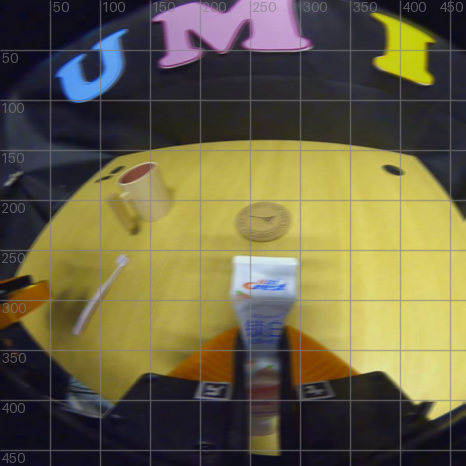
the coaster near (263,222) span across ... 0.092m
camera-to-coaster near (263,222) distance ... 0.348m
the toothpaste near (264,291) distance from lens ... 0.118m
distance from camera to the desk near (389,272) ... 0.259m
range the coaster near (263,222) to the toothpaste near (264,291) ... 0.239m
